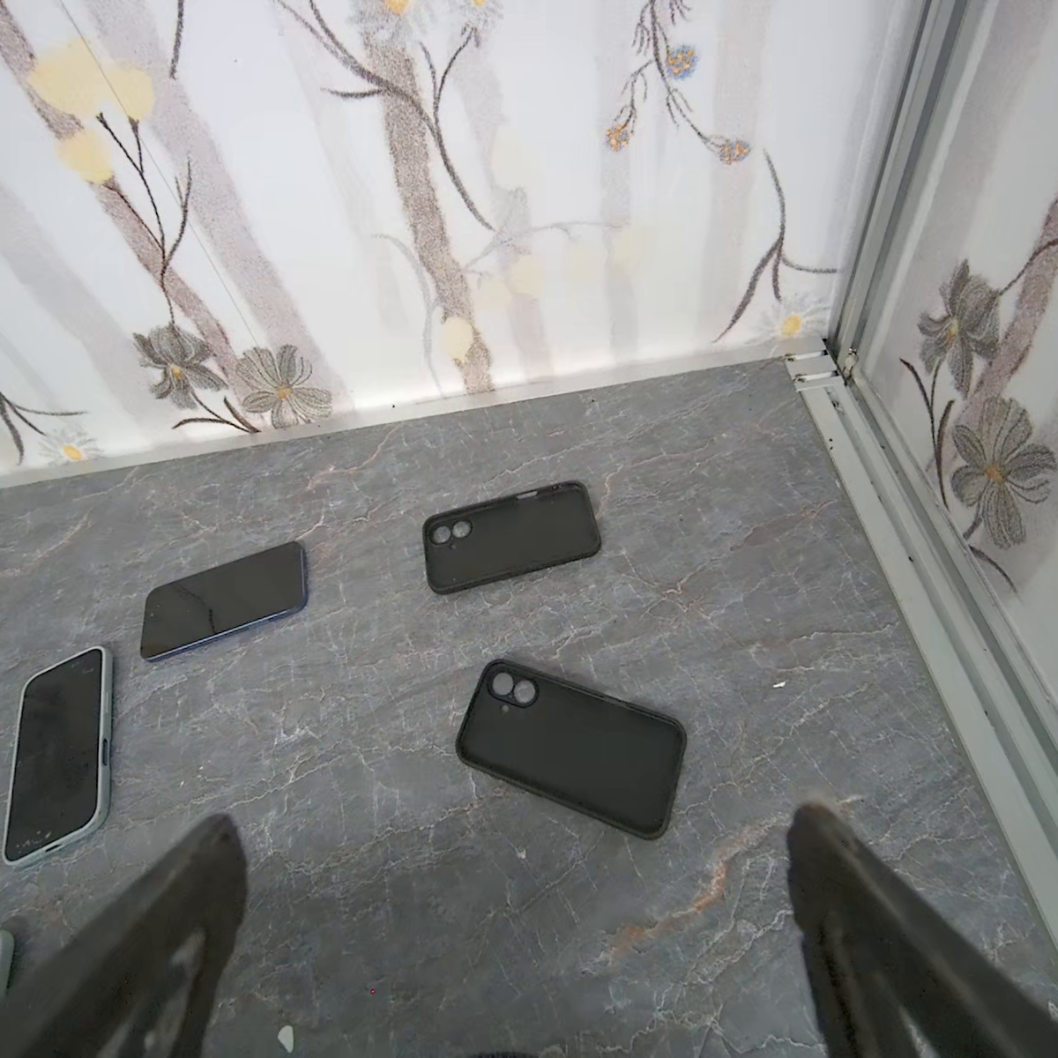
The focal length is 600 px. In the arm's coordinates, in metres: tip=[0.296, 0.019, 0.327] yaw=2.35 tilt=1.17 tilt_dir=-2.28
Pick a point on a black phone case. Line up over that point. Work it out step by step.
Black phone case: pixel (574, 746)
Going straight down, the gripper lands at: (620, 985)
Error right in the image ~ -0.015 m
Error up in the image ~ 0.124 m
Image right, in the arm's axes = (cos(yaw), sin(yaw)) = (cos(2.35), sin(2.35)) = (-0.703, 0.711)
Image up, in the arm's axes = (-sin(yaw), cos(yaw)) = (-0.711, -0.703)
Move = error right * image right + error up * image up = -0.015 * (-0.703, 0.711) + 0.124 * (-0.711, -0.703) = (-0.078, -0.098) m
Target = tip + move = (0.296, 0.019) + (-0.078, -0.098) = (0.218, -0.079) m
Distance to move = sqrt((-0.078)**2 + (-0.098)**2) = 0.125 m
Lined up to begin with (within 0.02 m)? 0.125 >= 0.02, so no
